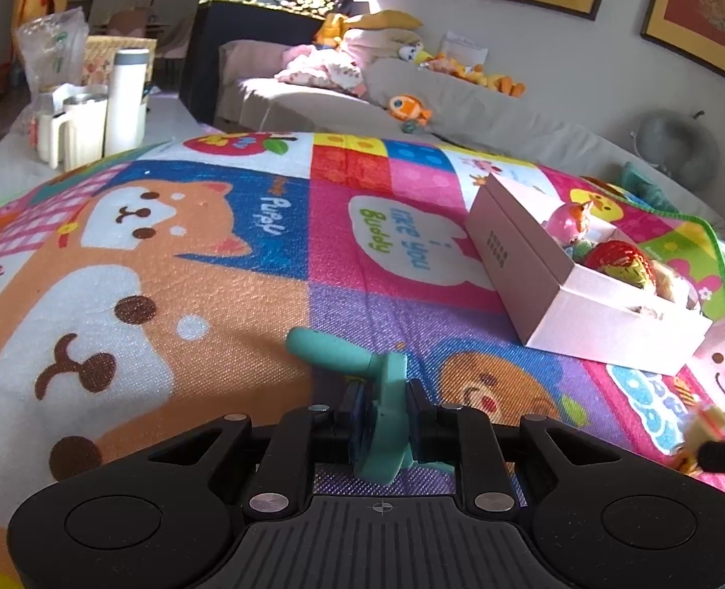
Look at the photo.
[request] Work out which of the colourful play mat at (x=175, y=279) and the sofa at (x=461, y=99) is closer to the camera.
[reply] Looking at the colourful play mat at (x=175, y=279) and the sofa at (x=461, y=99), the camera sits closer to the colourful play mat.
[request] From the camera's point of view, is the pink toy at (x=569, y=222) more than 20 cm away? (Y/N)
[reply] Y
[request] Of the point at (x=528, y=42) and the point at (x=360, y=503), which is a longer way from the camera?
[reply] As for the point at (x=528, y=42) and the point at (x=360, y=503), the farther away is the point at (x=528, y=42).
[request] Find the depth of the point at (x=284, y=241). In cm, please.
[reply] The estimated depth of the point at (x=284, y=241) from the camera is 26.3 cm.
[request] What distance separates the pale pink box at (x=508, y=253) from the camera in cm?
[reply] In this image, the depth of the pale pink box at (x=508, y=253) is roughly 28.6 cm.
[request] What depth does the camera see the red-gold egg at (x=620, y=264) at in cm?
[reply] The z-distance from the camera to the red-gold egg at (x=620, y=264) is 23.4 cm.
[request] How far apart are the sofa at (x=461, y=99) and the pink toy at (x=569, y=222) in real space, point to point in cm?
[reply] A straight line from the sofa at (x=461, y=99) to the pink toy at (x=569, y=222) would be 134.3 cm long.
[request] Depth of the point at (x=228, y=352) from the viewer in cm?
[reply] The image puts the point at (x=228, y=352) at a depth of 16.6 cm.
